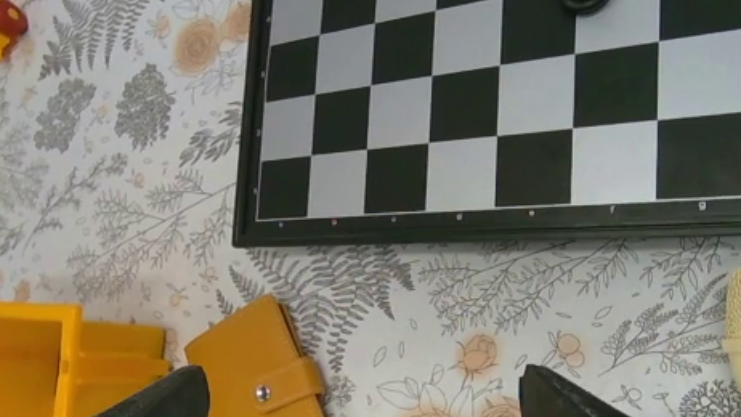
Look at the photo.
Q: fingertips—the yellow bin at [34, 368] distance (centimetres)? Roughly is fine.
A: The yellow bin at [34, 368] lies roughly 37cm from the fingertips.
